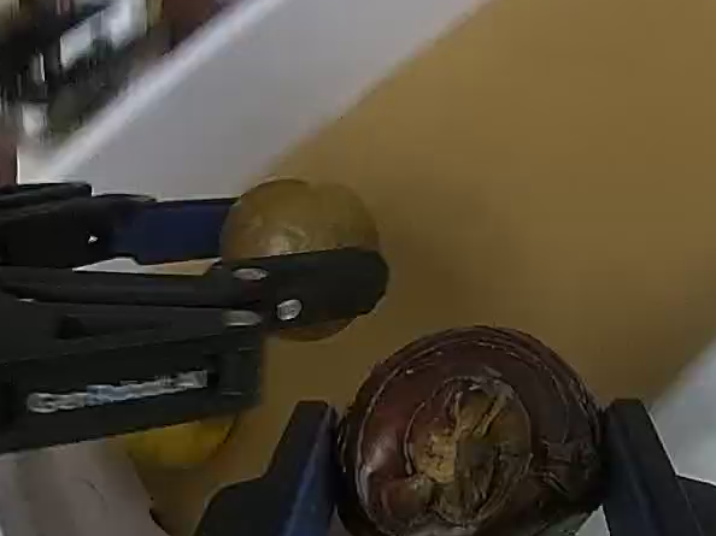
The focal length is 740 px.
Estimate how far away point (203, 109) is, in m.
0.381
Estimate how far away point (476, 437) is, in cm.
10.6
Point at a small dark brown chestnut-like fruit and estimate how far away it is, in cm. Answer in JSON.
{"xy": [469, 437], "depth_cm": 10.6}
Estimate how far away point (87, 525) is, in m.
0.257
